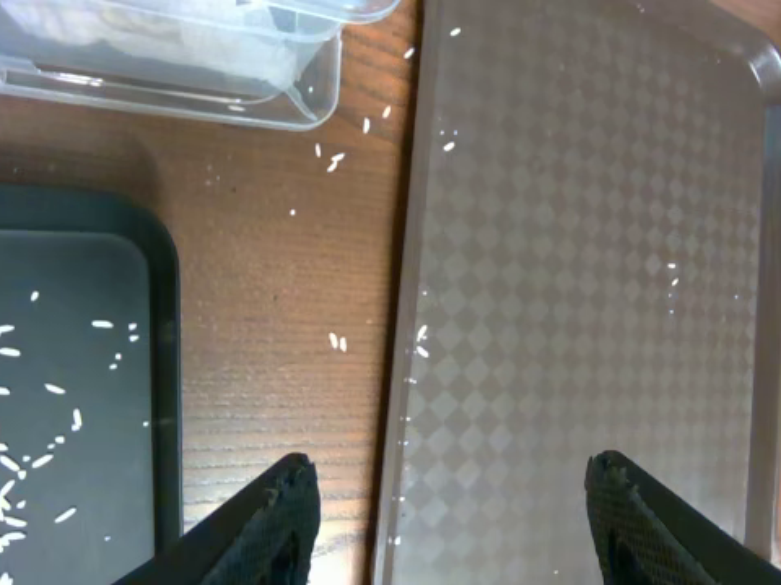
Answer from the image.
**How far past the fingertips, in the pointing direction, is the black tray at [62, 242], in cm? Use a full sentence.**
Moving straight along its axis, the tool tip reaches the level of the black tray at [62, 242] after 11 centimetres.

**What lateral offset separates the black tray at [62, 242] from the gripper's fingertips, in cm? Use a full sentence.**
To line the gripper up with the black tray at [62, 242], it needs to move 14 centimetres left.

